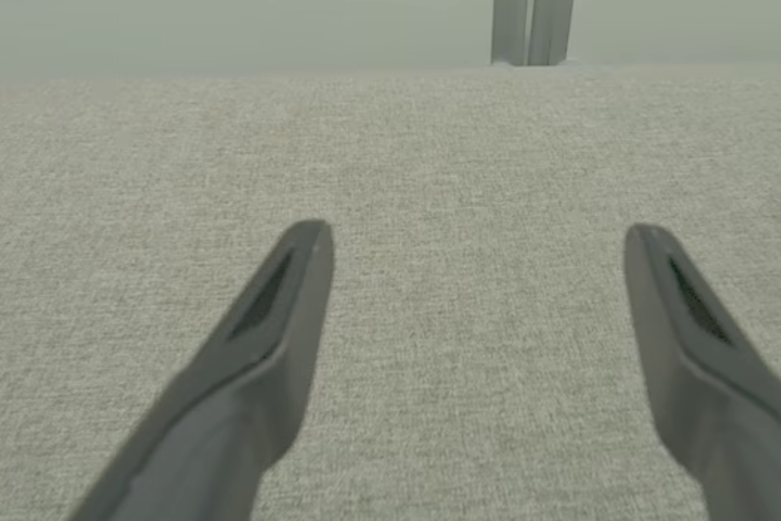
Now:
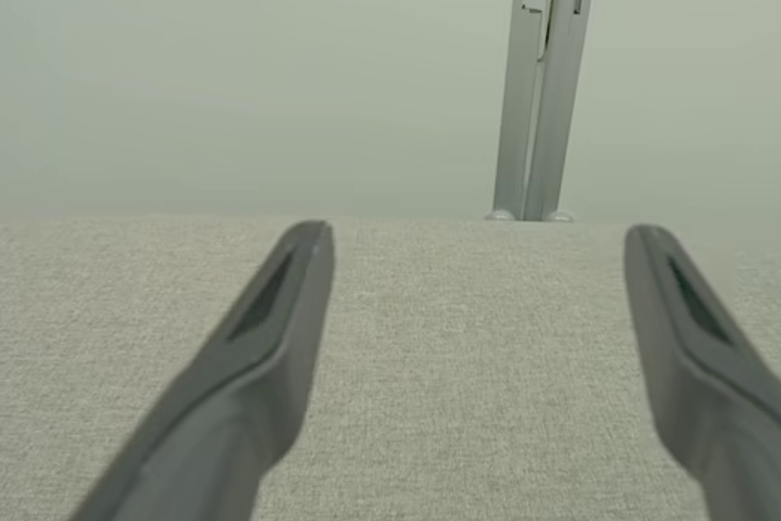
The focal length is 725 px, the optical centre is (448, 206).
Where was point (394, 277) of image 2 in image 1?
[360, 142]
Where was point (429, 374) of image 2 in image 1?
[407, 274]
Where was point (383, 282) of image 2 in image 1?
[344, 149]
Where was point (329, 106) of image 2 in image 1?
out of view
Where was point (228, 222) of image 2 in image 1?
[145, 84]
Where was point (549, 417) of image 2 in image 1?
[582, 329]
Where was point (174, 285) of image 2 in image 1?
[62, 168]
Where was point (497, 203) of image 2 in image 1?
[495, 53]
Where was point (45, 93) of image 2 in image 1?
out of view
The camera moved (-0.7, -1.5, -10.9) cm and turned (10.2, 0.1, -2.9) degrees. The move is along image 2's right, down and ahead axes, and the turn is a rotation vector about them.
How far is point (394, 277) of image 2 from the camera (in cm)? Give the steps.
In image 1: (360, 142)
Lens distortion: small
Corrected for the turn = (360, 142) rotated by (-10.2, -0.1, 2.9) degrees = (359, 267)
Shift in x = 359 - 394 = -35 px
Pixels from centre = 359 - 448 = -89 px
Depth = (focal length * move right - pixels from centre * move ahead) / shift = (725 * (-0.7) - (-89) * (-10.9)) / (-35) = (-507.5 - 970.1) / (-35) = -1477.6 / (-35) = 42.2 cm
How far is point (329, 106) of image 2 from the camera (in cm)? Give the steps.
In image 1: out of view, so can't triangulate
Depth by eye ≈ 78.1 cm
